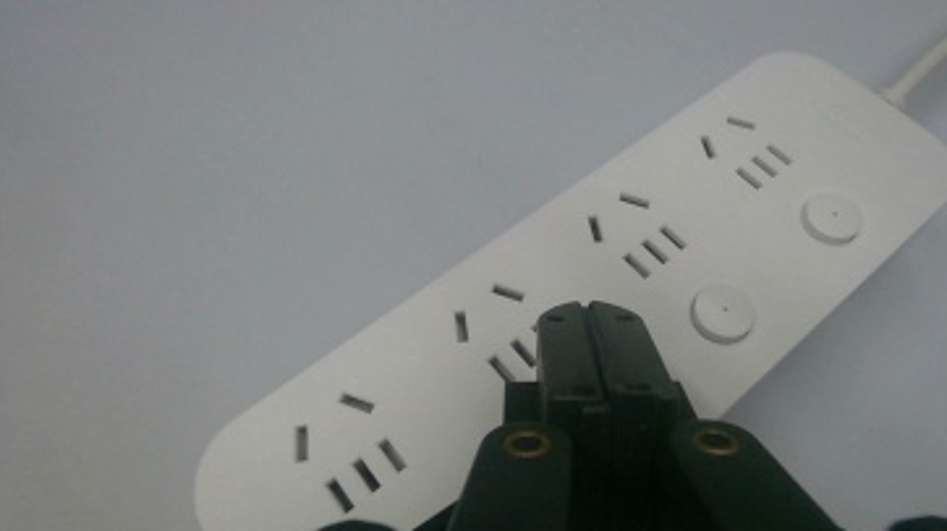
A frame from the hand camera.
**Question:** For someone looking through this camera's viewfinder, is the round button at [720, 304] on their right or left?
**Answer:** Right.

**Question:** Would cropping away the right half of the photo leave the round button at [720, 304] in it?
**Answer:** No.

